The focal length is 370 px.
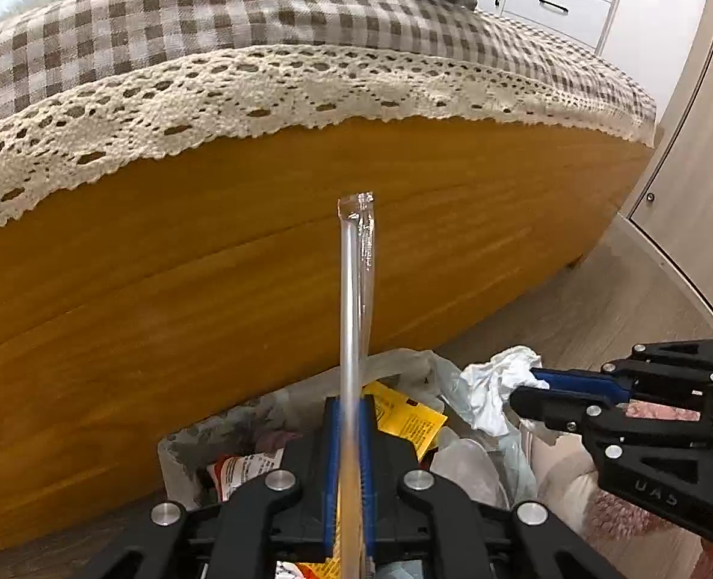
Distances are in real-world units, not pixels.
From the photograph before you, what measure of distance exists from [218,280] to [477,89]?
0.174m

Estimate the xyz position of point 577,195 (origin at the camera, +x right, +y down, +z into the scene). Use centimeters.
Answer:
(28.8, -12.7, 41.1)

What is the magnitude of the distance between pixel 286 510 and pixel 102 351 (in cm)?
14.1

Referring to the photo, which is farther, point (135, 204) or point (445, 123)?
point (445, 123)

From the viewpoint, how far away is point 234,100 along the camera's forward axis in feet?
0.369

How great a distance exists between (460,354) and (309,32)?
20.77 inches

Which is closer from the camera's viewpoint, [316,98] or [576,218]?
[316,98]

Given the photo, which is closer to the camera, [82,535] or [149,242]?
[149,242]

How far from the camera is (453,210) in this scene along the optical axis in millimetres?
257

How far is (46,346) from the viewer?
125mm

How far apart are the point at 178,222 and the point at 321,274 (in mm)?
102

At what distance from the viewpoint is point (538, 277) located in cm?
59.3

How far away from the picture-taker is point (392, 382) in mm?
327

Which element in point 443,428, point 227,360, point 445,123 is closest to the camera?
point 445,123

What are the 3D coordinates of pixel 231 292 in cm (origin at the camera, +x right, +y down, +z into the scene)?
(-6.5, 0.1, 18.6)

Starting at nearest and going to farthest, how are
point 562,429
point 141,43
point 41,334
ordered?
point 141,43 < point 41,334 < point 562,429

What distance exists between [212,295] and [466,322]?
394mm

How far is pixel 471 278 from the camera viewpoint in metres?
0.383

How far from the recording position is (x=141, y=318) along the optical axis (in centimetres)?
15.7

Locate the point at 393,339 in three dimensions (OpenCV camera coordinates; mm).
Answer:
(37, 51, 375)

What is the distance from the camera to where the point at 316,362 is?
1.003 ft

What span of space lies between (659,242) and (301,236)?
1353 millimetres

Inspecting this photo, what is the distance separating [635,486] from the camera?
0.091m
